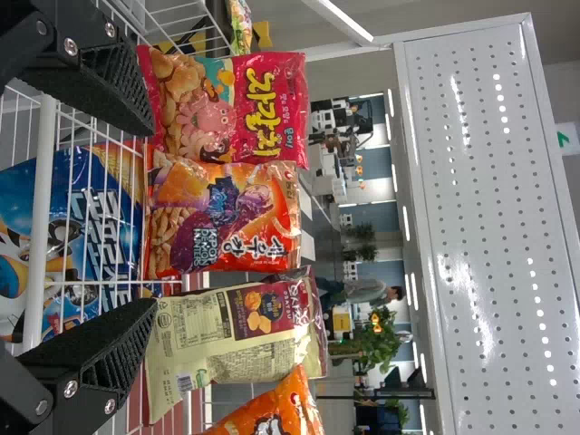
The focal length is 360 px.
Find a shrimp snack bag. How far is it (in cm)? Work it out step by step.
Position in the image: (228, 217)
Endpoints: (149, 214), (299, 218)
Span in the image = sqrt((299 - 149)^2 + (218 - 214)^2) = 150 px
Physical span: about 19.3 cm
Depth = focal length * physical span / span in the image = 360 * 19.3 / 150 = 46.3 cm
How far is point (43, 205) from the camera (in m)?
0.297
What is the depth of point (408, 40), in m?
0.520
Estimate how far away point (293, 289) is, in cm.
47.5
